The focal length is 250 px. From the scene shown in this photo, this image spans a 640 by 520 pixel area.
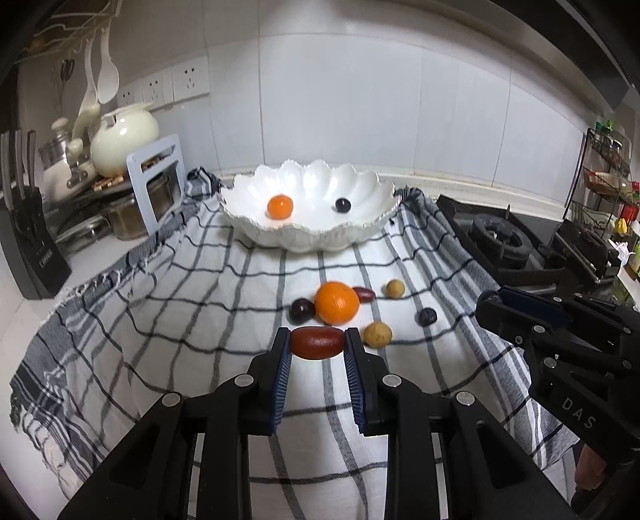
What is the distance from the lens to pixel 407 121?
0.431m

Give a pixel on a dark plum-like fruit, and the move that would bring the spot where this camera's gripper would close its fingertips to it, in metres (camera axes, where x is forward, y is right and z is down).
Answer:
(301, 310), offset (0.113, -0.016, 0.004)

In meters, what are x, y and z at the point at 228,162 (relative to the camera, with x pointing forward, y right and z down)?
(0.483, -0.197, -0.243)

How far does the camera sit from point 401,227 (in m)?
0.396

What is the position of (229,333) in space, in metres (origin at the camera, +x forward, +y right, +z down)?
(0.239, -0.091, 0.064)

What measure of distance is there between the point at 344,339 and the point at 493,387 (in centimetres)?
18.3

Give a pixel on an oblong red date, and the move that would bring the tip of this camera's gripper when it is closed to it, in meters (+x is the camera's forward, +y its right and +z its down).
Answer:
(317, 343), offset (-0.022, 0.000, -0.002)

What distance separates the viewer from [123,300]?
265mm

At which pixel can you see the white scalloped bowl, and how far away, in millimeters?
[255, 228], 286 millimeters

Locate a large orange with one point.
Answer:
(337, 302)

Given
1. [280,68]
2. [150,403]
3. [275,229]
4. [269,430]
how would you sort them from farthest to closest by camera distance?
1. [280,68]
2. [275,229]
3. [150,403]
4. [269,430]

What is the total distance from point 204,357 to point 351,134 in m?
0.481

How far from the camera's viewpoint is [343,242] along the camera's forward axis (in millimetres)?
305

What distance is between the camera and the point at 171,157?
1.281 feet

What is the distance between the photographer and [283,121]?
0.434 metres

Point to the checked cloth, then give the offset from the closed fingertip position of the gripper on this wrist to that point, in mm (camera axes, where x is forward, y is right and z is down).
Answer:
(191, 320), offset (121, -143, 21)

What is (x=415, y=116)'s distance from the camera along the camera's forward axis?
42.2 centimetres

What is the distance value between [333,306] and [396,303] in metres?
0.087

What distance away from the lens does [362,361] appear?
8.8 cm

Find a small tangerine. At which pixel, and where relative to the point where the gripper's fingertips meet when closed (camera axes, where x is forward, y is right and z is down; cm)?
[279,206], offset (25.9, -6.1, -14.2)

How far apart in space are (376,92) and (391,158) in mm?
154

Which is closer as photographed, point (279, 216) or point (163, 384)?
point (163, 384)

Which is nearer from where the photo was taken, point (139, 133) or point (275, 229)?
point (275, 229)
